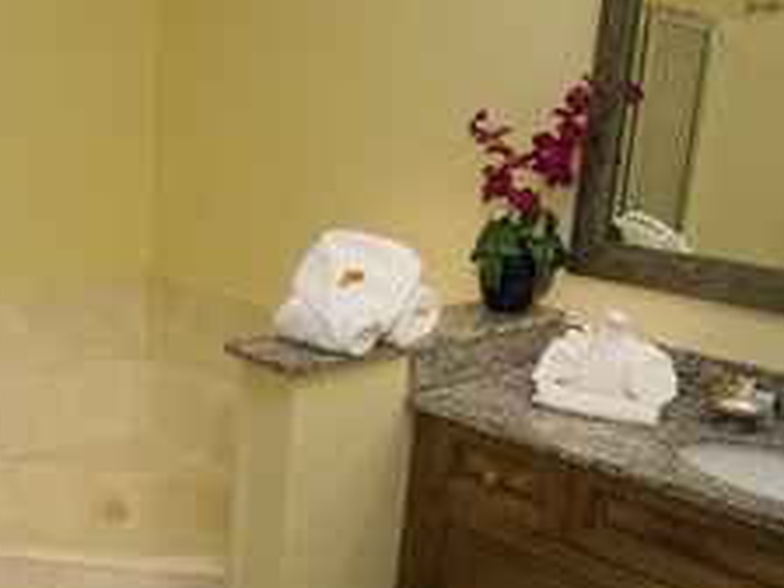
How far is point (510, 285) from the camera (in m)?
2.041
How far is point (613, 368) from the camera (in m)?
1.790
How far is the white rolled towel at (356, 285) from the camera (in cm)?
175.4
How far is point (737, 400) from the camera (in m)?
1.741
